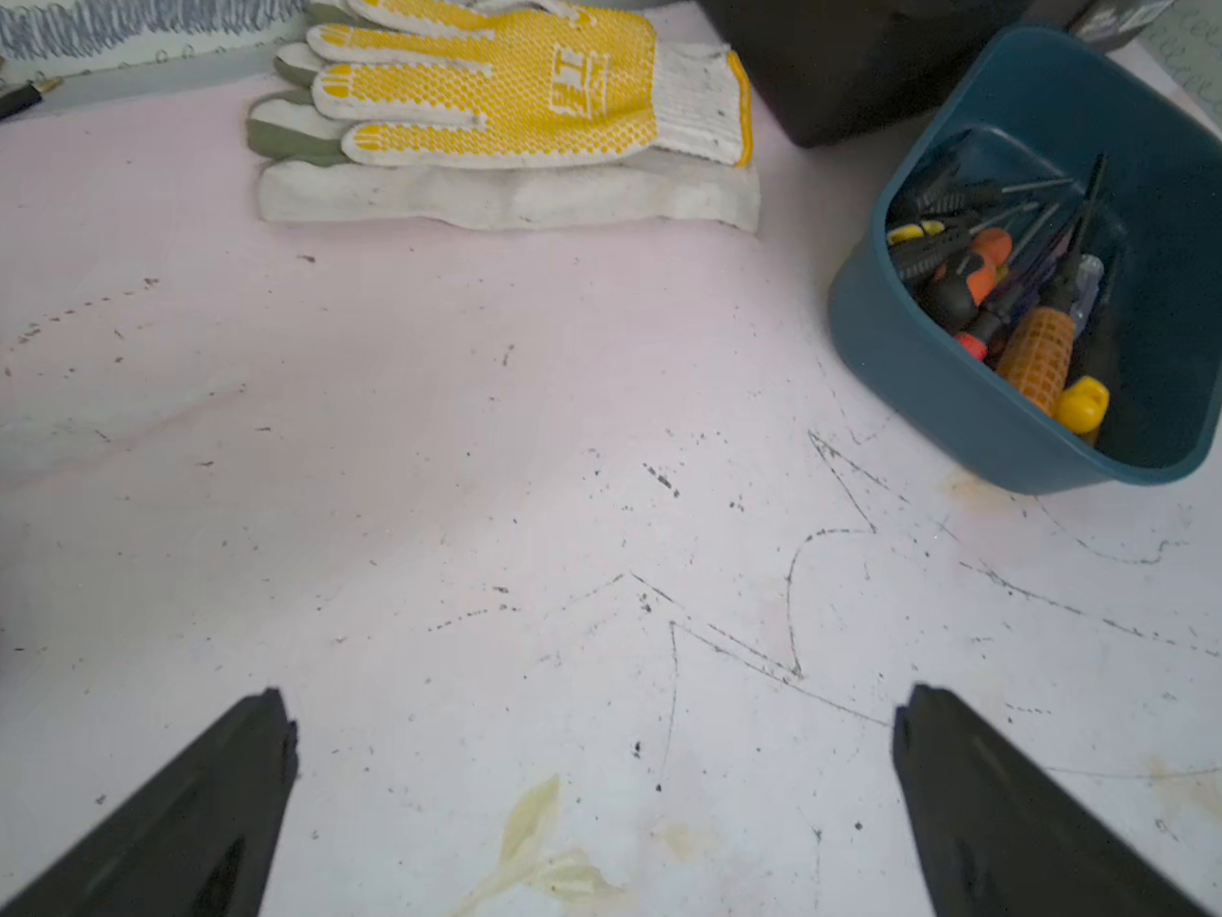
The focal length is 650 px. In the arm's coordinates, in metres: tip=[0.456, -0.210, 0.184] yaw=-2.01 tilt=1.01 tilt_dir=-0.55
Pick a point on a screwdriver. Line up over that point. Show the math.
Screwdriver: pixel (1037, 356)
Going straight down, the gripper lands at: (522, 757)
Error right in the image ≈ 0.262 m
Error up in the image ≈ 0.173 m
Image right, in the arm's axes = (cos(yaw), sin(yaw)) = (cos(-2.01), sin(-2.01)) = (-0.425, -0.905)
Image up, in the arm's axes = (-sin(yaw), cos(yaw)) = (0.905, -0.425)
Move = error right × image right + error up × image up = 0.262 × (-0.425, -0.905) + 0.173 × (0.905, -0.425) = (0.045, -0.311) m
New position = tip + move = (0.456, -0.210) + (0.045, -0.311) = (0.501, -0.521) m
Distance to move = √(0.045² + (-0.311)²) = 0.314 m
Already lined up (within 0.02 m)? 0.314 ≥ 0.02, so no
